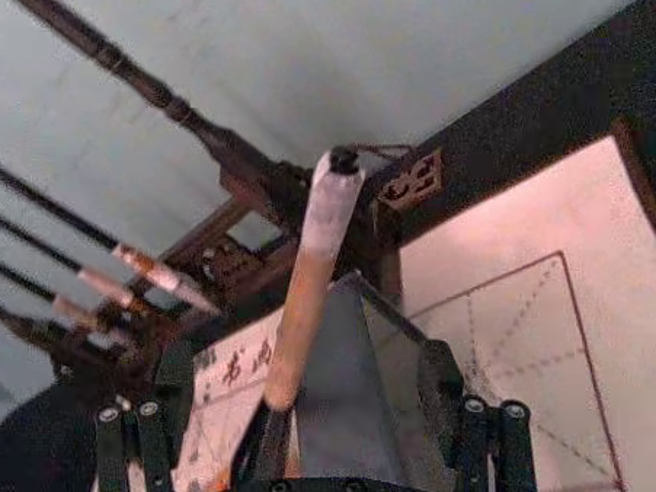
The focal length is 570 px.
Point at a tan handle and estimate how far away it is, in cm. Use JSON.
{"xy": [314, 268], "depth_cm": 18.8}
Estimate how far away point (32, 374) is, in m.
0.792
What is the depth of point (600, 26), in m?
0.330
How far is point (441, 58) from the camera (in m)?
0.369
